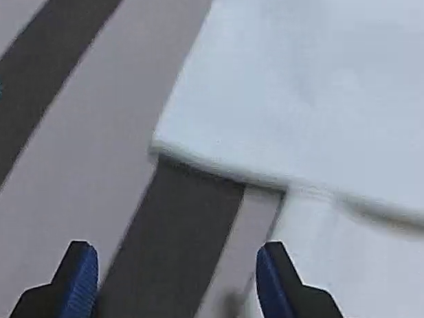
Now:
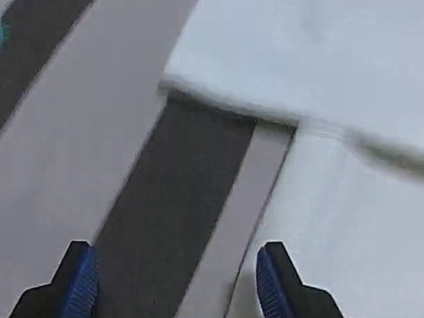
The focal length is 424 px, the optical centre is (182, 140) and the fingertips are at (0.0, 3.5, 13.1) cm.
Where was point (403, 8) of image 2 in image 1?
[397, 50]
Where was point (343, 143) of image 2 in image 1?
[333, 205]
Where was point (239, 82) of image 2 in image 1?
[229, 145]
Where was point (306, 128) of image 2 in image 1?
[295, 192]
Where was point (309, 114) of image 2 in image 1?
[298, 178]
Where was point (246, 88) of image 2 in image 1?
[236, 151]
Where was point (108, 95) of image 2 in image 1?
[99, 160]
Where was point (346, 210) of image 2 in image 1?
[335, 271]
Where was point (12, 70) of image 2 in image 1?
[2, 133]
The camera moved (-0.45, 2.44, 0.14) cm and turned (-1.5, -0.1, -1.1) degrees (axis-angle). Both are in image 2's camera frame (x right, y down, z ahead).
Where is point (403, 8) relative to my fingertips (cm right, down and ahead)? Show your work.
In image 1: (397, 50)
Lens distortion: too large to triangulate
Depth ≈ 23.2 cm
Right of the camera ≈ 14.0 cm
Down from the camera ≈ -8.4 cm
Offset = (right, down, depth) − fingertips = (14.0, -8.4, 23.2) − (0.0, 3.5, 13.1) = (14.0, -11.9, 10.1) cm
Between the fingers? no
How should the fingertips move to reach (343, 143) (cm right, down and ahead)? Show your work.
In image 1: (333, 205)
Lens distortion: large, but it mostly cancels out here
Without the rotation = (333, 205) rotated by (1.5, 0.1, 1.1) degrees = (332, 197)
Shift in y = 197 − 143 = 54 px
Pixels from centre = 197 − 140 = 57 px
Depth = (focal length × move down − pixels from centre × move ahead) ÷ shift = (424 × 2.44 − 57 × 0.14) ÷ 54 = (1034.56 − 7.98) ÷ 54 = 1026.58 ÷ 54 = 19.0 cm
Right of the camera ≈ 7.5 cm
Down from the camera ≈ 0.1 cm
Offset = (right, down, depth) − fingertips = (7.5, 0.1, 19.0) − (0.0, 3.5, 13.1) = (7.5, -3.4, 5.9) cm
Between the fingers? no
